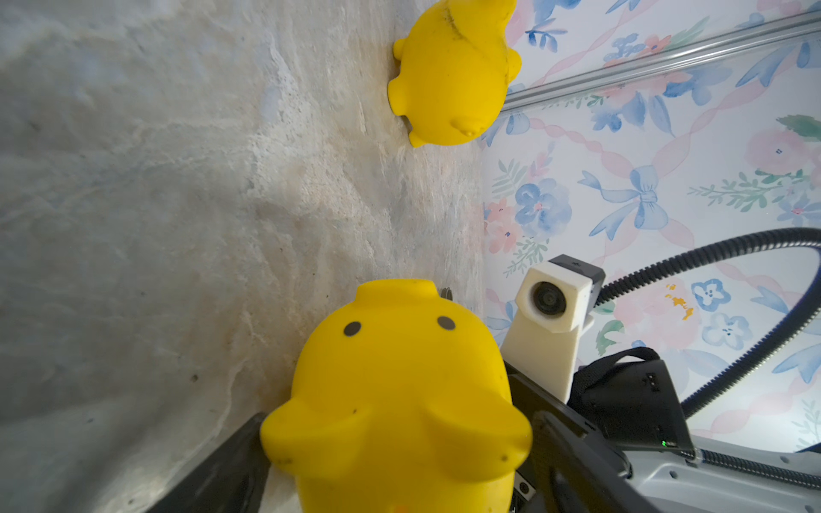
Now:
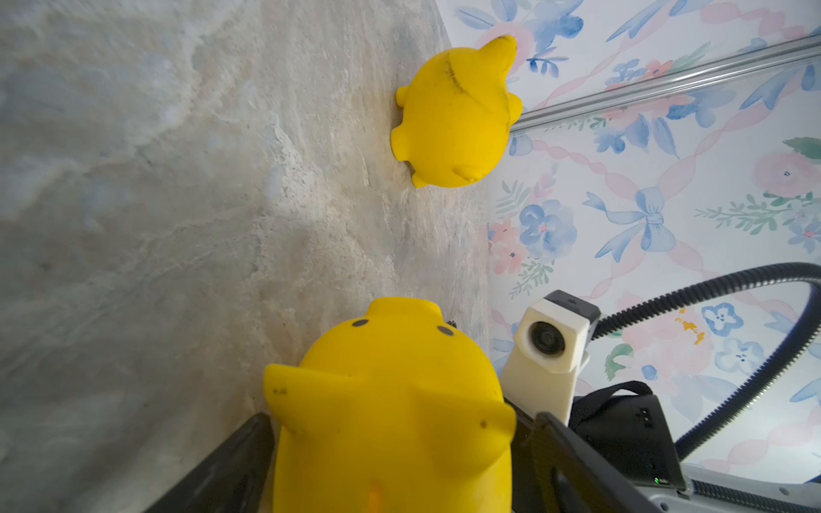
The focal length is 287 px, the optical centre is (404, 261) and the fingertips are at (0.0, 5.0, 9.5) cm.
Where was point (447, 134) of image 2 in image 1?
[445, 83]
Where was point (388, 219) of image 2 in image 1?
[385, 171]
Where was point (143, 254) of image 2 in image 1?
[136, 140]
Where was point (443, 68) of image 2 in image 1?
[442, 15]
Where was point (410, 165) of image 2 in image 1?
[407, 121]
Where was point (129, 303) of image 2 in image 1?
[123, 187]
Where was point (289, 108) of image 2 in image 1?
[284, 31]
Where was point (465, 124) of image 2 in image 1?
[463, 71]
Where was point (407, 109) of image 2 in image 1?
[405, 62]
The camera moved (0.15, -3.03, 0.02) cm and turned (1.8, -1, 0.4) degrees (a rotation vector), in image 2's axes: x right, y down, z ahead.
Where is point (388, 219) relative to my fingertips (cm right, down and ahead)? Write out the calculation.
In image 1: (385, 171)
Lens distortion: small, but non-square pixels can throw off triangulation
Depth by eye ~ 24.9 cm
Right of the camera ~ -1.4 cm
Down from the camera ~ -3.4 cm
From the fingertips = (right, down, depth) - fingertips = (-1.4, -3.4, 24.9) - (0.0, 5.0, 9.5) = (-1.4, -8.4, 15.4) cm
Would the fingertips close on that exact spot? no
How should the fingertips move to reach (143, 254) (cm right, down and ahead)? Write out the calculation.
In image 1: (136, 140)
Lens distortion: small
With the camera's turn undone = (136, 140) rotated by (-1.8, 1, -0.4) degrees = (148, 154)
Disparity in y = 154 - 254 = -100 px
Pixels from centre = 154 - 261 = -107 px
Depth = (focal length * move down - pixels from centre * move ahead) / disparity = (287 * (-3.03) - (-107) * 0.02) / (-100) = (-869.61 - (-2.14)) / (-100) = -867.47 / (-100) = 8.7 cm
Right of the camera = (x - centre x) * depth / focal length = (143 - 404) * 8.7 / 287 = -7.9 cm
Down from the camera = (y - centre y) * depth / focal length = (254 - 261) * 8.7 / 287 = -0.2 cm
From the fingertips = (right, down, depth) - fingertips = (-7.9, -0.2, 8.7) - (0.0, 5.0, 9.5) = (-7.9, -5.2, -0.8) cm
Would the fingertips close on that exact spot? no
